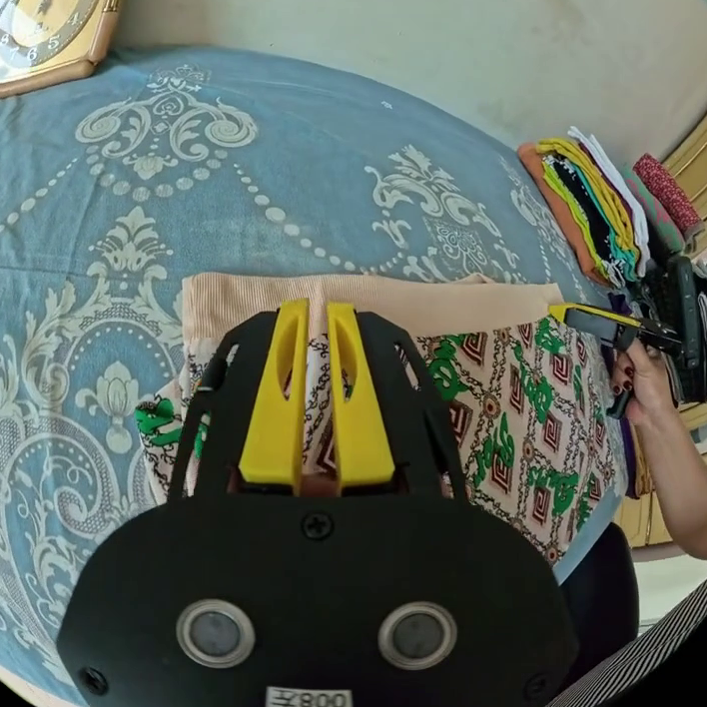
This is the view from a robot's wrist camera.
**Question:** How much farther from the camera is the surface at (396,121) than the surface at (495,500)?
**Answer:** around 18.9 centimeters

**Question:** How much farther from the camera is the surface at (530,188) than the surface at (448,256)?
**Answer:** around 31.8 centimeters

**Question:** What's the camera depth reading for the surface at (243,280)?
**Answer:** around 25.0 centimeters

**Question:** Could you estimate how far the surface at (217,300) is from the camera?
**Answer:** around 23.0 centimeters

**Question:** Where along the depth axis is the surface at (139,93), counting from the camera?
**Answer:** around 24.4 centimeters

